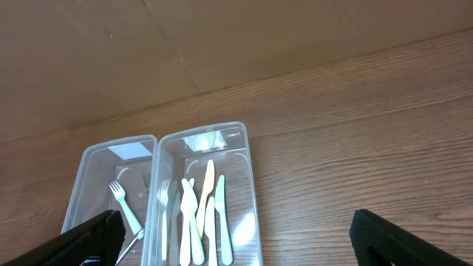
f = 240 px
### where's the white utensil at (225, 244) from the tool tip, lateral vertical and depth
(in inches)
Left by 0.7 inches, down by 12.2 inches and forward by 9.9 inches.

